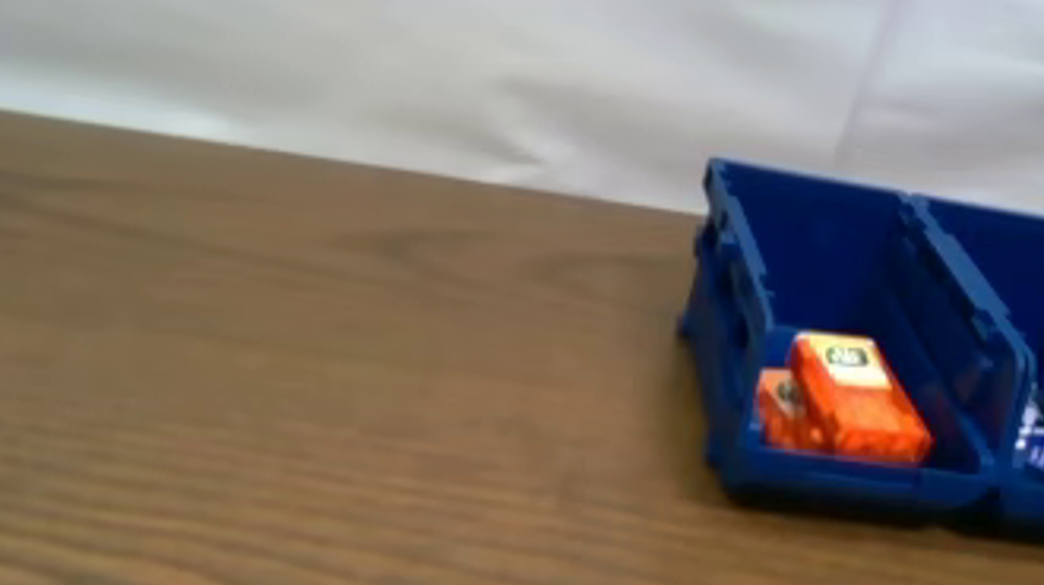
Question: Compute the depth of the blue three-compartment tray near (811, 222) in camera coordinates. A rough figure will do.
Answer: It's roughly 19 in from the lens.

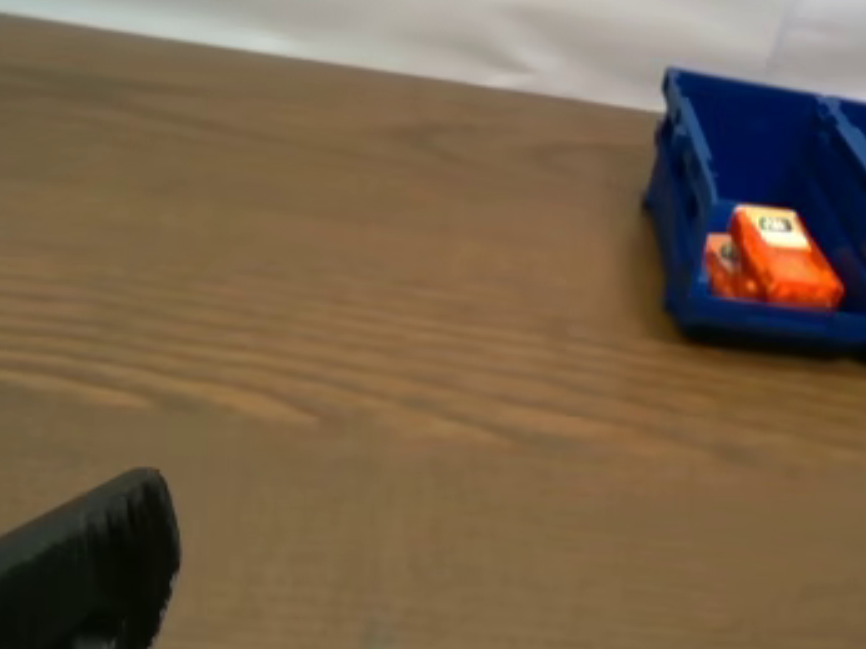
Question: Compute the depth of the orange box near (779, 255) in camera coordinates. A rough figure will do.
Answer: It's roughly 15 in from the lens.

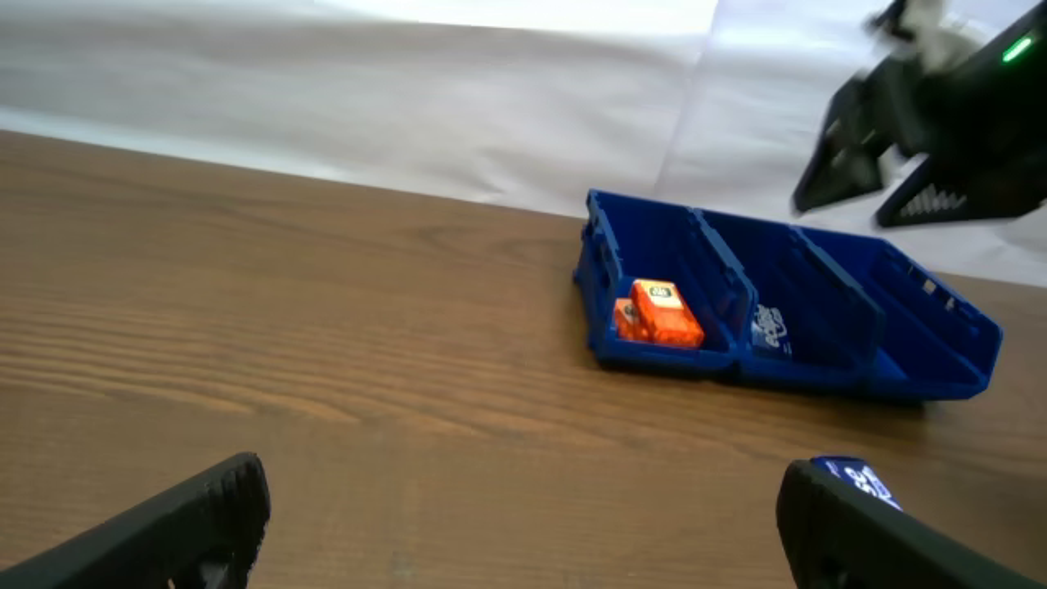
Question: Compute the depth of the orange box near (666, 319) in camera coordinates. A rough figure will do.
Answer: It's roughly 15 in from the lens.

